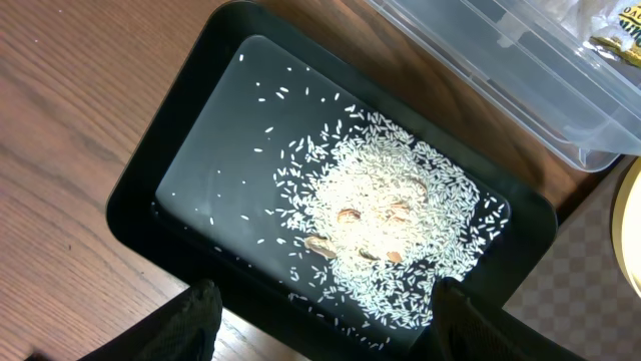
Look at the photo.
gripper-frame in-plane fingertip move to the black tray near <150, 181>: 132 millimeters to the left, then 37 millimeters down
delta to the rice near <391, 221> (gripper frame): 54 millimeters to the right, then 69 millimeters down, then 146 millimeters forward
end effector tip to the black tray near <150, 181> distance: 204 millimeters
